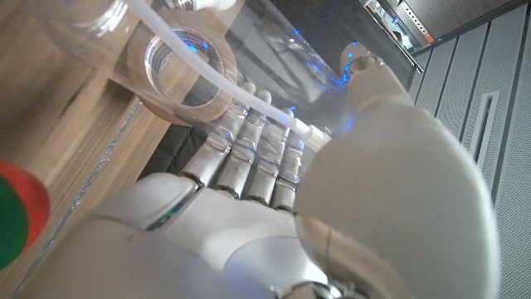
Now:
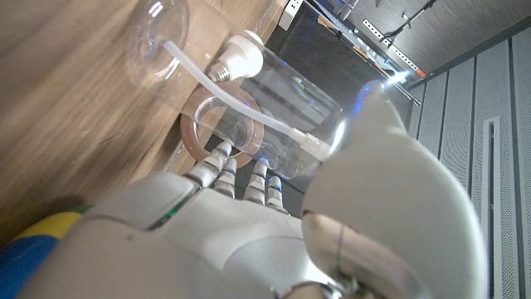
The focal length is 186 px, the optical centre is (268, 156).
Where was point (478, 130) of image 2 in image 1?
[475, 104]
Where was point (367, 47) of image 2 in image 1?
[377, 4]
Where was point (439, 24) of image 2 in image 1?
out of view
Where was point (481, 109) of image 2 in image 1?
[483, 81]
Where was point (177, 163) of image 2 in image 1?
[144, 117]
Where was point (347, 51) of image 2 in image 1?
[352, 2]
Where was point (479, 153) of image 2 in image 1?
[470, 127]
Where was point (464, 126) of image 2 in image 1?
[462, 99]
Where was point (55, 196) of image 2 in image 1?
out of view
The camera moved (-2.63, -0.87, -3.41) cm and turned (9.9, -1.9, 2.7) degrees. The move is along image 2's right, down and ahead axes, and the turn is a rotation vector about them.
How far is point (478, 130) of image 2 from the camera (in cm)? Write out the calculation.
In image 1: (475, 104)
Lens distortion: small
With the camera's turn undone = (475, 104) rotated by (-9.9, 1.9, -2.7) degrees = (479, 126)
Shift in y = 126 - 130 = -4 px, too small to triangulate
Depth by eye ≈ 139.4 cm
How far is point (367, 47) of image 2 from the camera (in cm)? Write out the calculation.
In image 1: (377, 4)
Lens distortion: small, but non-square pixels can throw off triangulation
Depth by eye ≈ 196.8 cm
